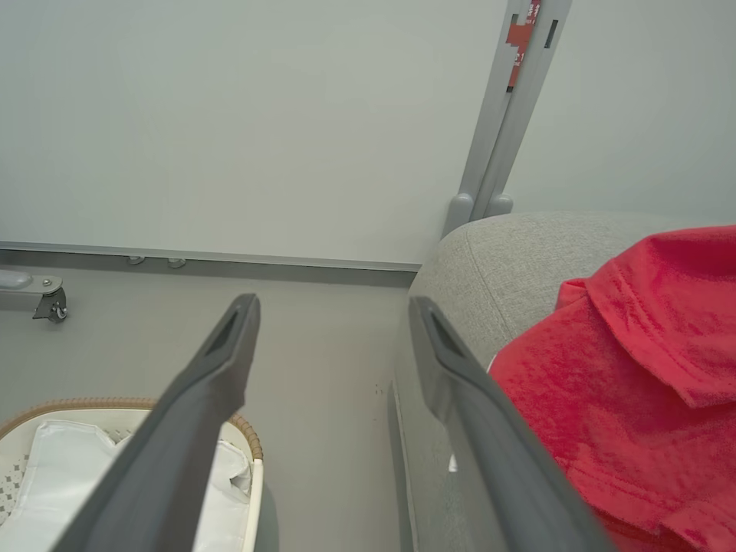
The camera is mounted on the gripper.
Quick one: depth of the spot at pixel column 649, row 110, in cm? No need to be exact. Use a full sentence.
The camera is separated from the spot at pixel column 649, row 110 by 61cm.
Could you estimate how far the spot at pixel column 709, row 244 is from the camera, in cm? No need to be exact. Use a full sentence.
The spot at pixel column 709, row 244 is at a depth of 19cm.
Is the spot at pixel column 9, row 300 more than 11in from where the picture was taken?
Yes.
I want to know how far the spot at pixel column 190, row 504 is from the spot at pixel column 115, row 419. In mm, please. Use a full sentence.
The spot at pixel column 115, row 419 lies at a distance from the spot at pixel column 190, row 504 of about 435mm.
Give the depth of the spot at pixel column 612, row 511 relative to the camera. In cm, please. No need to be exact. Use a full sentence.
The camera is separated from the spot at pixel column 612, row 511 by 18cm.
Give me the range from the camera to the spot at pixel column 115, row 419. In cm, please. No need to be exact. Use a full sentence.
From where the picture was taken, the spot at pixel column 115, row 419 is about 39cm away.
